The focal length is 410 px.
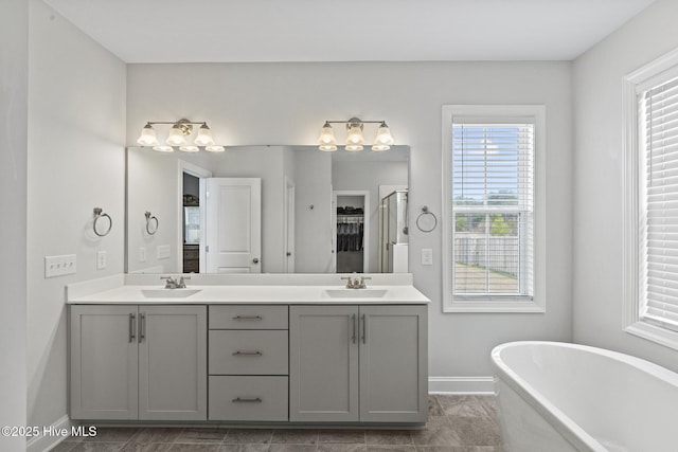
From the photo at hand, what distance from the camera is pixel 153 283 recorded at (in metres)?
3.17

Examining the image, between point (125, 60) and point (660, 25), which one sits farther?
point (125, 60)

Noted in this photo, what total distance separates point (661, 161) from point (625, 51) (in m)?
0.75

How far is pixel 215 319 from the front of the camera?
2.54 meters

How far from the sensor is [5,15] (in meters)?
0.80

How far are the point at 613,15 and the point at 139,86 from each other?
3253 millimetres

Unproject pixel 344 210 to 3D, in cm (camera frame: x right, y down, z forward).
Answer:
(4, -12, 316)

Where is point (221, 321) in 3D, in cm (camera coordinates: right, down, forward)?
(-72, 59, 254)

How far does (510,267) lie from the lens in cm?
323

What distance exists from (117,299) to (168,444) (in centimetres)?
93

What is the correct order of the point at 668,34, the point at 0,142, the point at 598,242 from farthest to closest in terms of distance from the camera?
the point at 598,242 → the point at 668,34 → the point at 0,142

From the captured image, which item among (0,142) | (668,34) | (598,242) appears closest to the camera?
(0,142)

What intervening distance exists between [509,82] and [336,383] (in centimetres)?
252

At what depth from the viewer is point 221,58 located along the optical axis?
309 cm

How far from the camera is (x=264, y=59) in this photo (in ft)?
10.2

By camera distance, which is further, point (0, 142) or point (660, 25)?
point (660, 25)

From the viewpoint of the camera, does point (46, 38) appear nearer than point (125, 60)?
Yes

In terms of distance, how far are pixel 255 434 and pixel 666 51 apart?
10.5 ft

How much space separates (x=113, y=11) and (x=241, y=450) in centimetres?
265

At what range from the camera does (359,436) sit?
2.52 metres

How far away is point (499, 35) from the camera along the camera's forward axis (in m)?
2.72

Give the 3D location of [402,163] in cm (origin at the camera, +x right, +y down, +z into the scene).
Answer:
(48, -48, 317)

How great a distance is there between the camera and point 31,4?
2.23m
